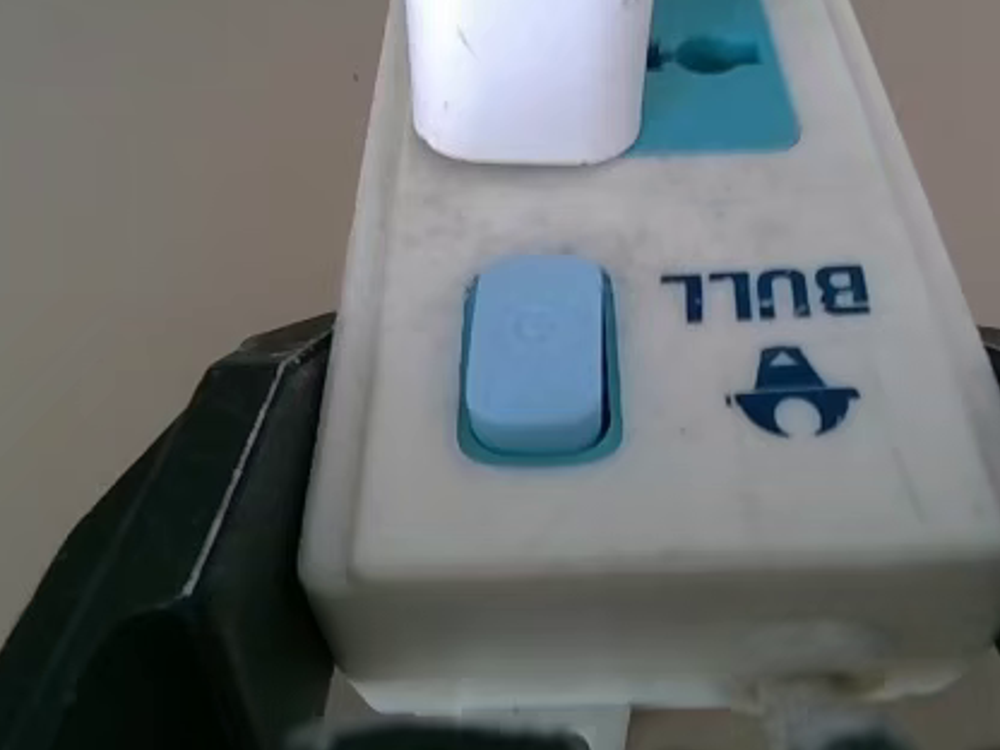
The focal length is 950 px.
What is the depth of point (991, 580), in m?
0.069
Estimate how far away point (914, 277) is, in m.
0.085
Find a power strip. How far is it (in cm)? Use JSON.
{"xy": [804, 506], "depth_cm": 7.1}
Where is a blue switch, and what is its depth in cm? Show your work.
Position in the image: (537, 308)
Opposite edges: (464, 356), (604, 359)
Size in the image = sqrt((604 - 464)^2 + (359 - 356)^2) = 140 px
True size ≈ 1.1 cm
Depth = focal length * true size / size in the image = 950 * 1.1 / 140 = 7.5 cm
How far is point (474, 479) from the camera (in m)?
0.073
